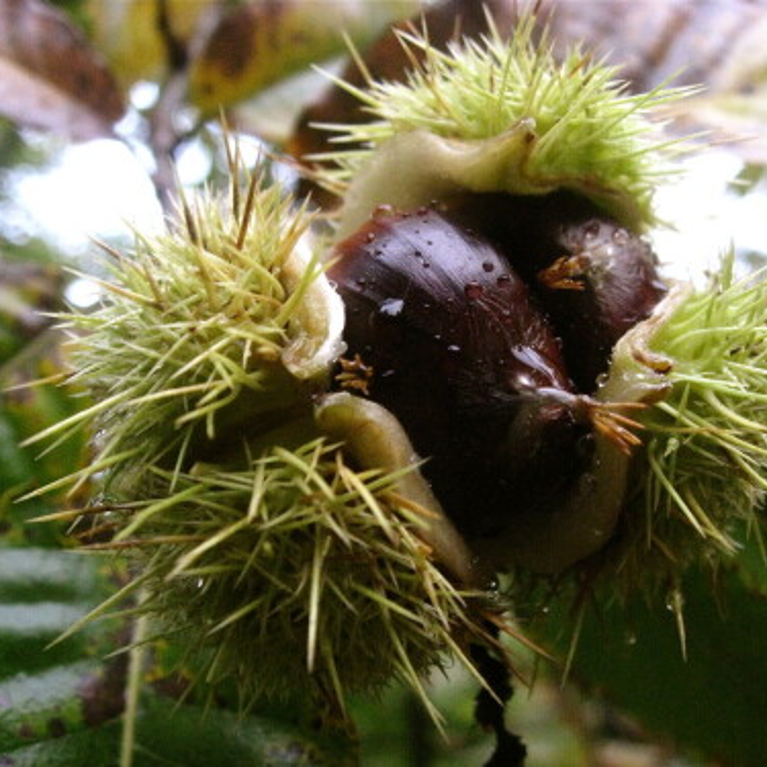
<question>Length of the straight line joining the point at [418, 172] and the brown chestnut nut at pixel [459, 365]? (in cm)</question>
<answer>about 2.2 cm</answer>
<question>Between the point at [418, 172] and the point at [277, 457], what's closest to the camera?</question>
<answer>the point at [277, 457]</answer>
<question>Give me the depth of the brown chestnut nut at pixel [459, 365]. (in cm)</question>
<answer>about 11.5 cm</answer>
<question>depth from camera for the point at [526, 418]
(in cm)</question>
<answer>about 11.4 cm</answer>
<question>How far are the point at [424, 275] and the point at [277, 457] from each other? (in cm)</question>
<answer>about 2.1 cm</answer>
<question>How far off is the point at [424, 275] from whoever took this picture? (in cm)</question>
<answer>about 11.6 cm</answer>
